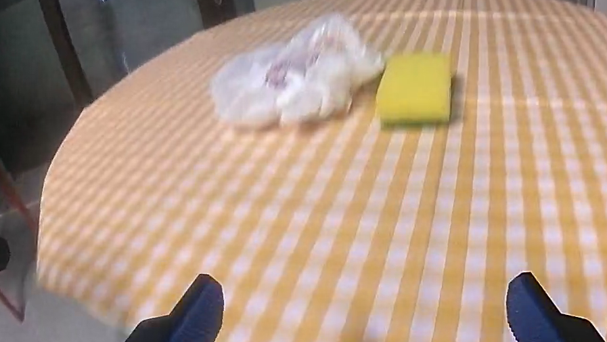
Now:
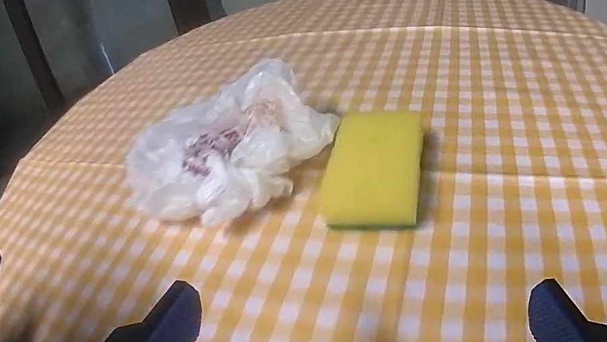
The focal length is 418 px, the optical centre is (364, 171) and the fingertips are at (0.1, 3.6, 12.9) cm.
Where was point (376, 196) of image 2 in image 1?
[419, 100]
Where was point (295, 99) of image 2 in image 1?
[355, 40]
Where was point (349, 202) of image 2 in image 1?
[399, 103]
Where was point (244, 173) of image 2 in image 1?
[317, 84]
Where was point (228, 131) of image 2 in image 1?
[301, 60]
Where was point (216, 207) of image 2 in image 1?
[294, 106]
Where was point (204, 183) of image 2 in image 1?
[284, 91]
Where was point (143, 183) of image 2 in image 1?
[228, 96]
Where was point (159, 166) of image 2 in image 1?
[243, 82]
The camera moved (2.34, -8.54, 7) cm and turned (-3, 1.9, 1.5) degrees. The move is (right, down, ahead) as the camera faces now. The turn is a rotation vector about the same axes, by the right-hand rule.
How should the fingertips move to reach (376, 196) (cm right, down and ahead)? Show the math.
Same point in image 1: (419, 100)
Lens distortion: small
Without the rotation = (419, 100) rotated by (3, -1.9, -1.5) degrees = (403, 76)
Shift in y = 76 - 196 = -120 px
Pixels from centre = 76 - 171 = -95 px
Depth = (focal length * move down - pixels from centre * move ahead) / shift = (418 * (-8.54) - (-95) * 7) / (-120) = (-3569.72 - (-665)) / (-120) = -2904.72 / (-120) = 24.2 cm
Right of the camera = (x - centre x) * depth / focal length = (376 - 364) * 24.2 / 418 = 0.7 cm
Down from the camera = (y - centre y) * depth / focal length = (196 - 171) * 24.2 / 418 = 1.4 cm
Offset = (right, down, depth) - fingertips = (0.7, 1.4, 24.2) - (0.1, 3.6, 12.9) = (0.6, -2.2, 11.3) cm
Between the fingers? no
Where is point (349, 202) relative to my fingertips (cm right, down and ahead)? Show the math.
Same point in image 1: (399, 103)
Lens distortion: small
Without the rotation = (399, 103) rotated by (3, -1.9, -1.5) degrees = (383, 80)
Shift in y = 80 - 202 = -122 px
Pixels from centre = 80 - 171 = -91 px
Depth = (focal length * move down - pixels from centre * move ahead) / shift = (418 * (-8.54) - (-91) * 7) / (-122) = (-3569.72 - (-637)) / (-122) = -2932.72 / (-122) = 24.0 cm
Right of the camera = (x - centre x) * depth / focal length = (349 - 364) * 24.0 / 418 = -0.9 cm
Down from the camera = (y - centre y) * depth / focal length = (202 - 171) * 24.0 / 418 = 1.8 cm
Offset = (right, down, depth) - fingertips = (-0.9, 1.8, 24.0) - (0.1, 3.6, 12.9) = (-1.0, -1.8, 11.1) cm
Between the fingers? no
